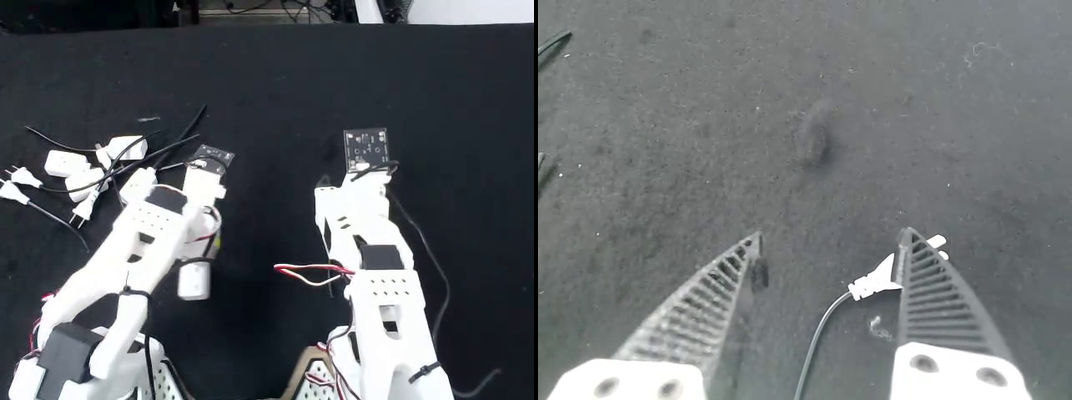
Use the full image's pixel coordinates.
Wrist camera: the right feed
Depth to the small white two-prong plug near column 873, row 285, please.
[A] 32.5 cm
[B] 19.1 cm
[B]
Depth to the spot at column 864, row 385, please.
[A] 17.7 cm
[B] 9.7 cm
[A]
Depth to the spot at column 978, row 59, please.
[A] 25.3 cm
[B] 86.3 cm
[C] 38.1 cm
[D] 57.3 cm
[A]
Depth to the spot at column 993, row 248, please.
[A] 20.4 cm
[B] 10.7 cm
[A]
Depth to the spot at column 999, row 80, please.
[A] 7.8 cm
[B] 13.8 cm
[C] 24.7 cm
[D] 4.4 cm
[C]
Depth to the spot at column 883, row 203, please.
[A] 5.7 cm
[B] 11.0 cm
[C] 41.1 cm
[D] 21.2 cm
[D]
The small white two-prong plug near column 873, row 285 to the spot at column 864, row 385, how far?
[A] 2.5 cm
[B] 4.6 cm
[B]
